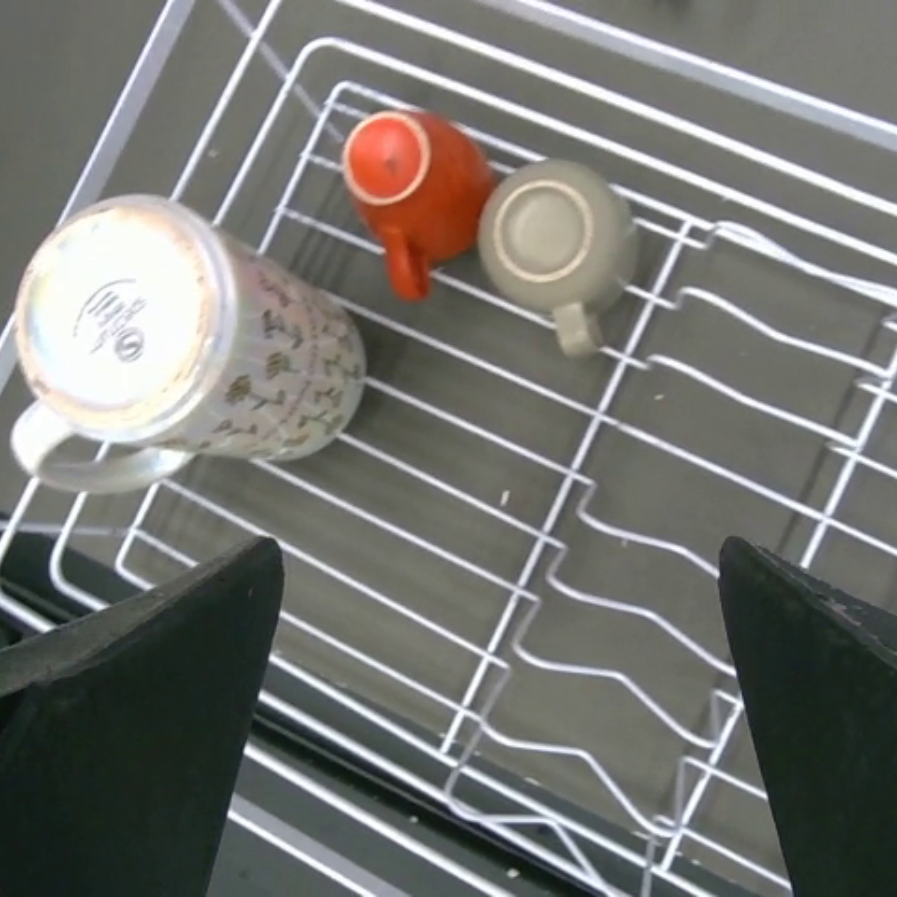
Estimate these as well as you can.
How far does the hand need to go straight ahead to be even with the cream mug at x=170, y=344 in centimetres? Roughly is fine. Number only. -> 10
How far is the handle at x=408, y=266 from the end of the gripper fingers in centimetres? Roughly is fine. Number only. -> 21
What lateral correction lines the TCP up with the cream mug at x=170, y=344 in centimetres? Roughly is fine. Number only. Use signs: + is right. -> -11
